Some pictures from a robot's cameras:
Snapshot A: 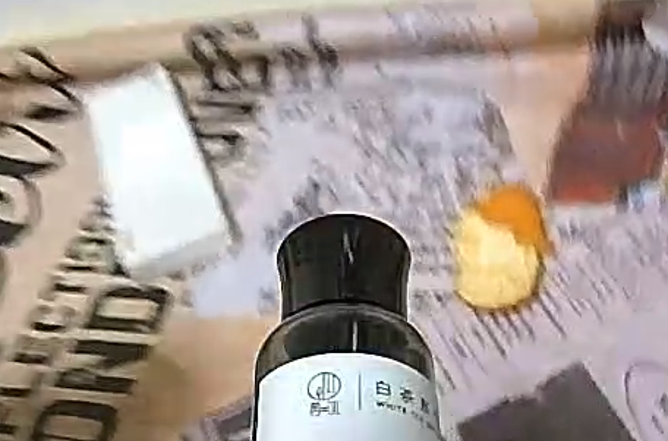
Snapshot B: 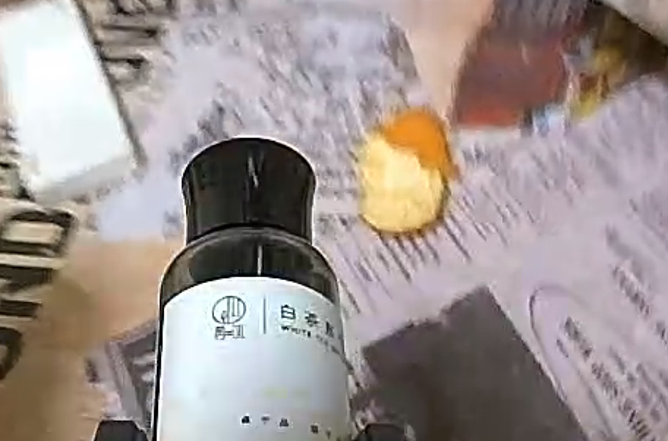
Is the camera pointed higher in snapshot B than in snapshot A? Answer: No
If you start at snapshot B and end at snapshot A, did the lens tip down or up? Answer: Up
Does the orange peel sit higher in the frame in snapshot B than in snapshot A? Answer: Yes
